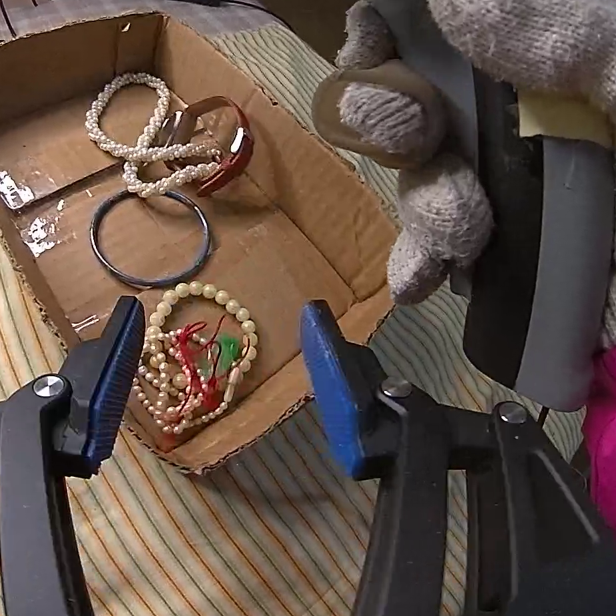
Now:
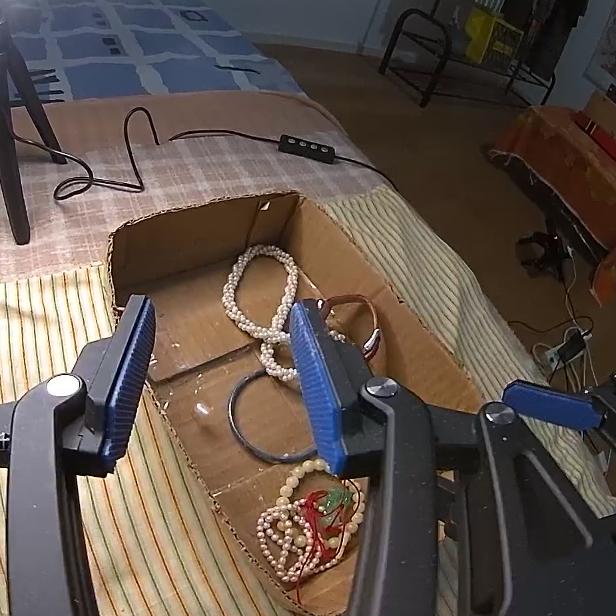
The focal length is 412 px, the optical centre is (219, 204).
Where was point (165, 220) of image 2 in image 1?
[17, 48]
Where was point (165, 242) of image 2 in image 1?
[21, 72]
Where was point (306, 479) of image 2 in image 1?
[180, 305]
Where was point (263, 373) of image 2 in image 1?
[127, 194]
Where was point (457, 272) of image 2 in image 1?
hidden
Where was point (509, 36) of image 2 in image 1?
out of view
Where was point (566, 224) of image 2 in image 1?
hidden
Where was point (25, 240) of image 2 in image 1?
out of view
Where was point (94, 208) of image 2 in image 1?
out of view
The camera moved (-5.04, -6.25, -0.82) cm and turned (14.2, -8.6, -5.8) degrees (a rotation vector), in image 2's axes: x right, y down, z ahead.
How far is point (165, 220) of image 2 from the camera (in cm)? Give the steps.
In image 1: (17, 48)
Lens distortion: too large to triangulate
Estimated depth ≈ 27.9 cm
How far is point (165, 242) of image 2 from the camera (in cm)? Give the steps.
In image 1: (21, 72)
Lens distortion: too large to triangulate
Estimated depth ≈ 29.0 cm
